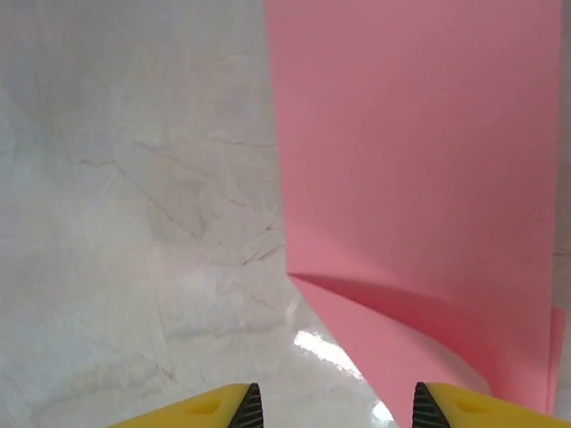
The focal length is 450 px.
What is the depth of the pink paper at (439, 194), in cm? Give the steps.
True size: about 9.1 cm
Edge pixels: (283, 195), (554, 194)
Apparent size = sqrt((554 - 283)^2 + (195 - 194)^2) = 271 px
Depth = focal length * true size / apparent size = 450 * 9.1 / 271 = 15.1 cm
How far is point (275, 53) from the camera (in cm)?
16.6
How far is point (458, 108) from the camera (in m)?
0.134
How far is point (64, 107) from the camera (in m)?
0.225
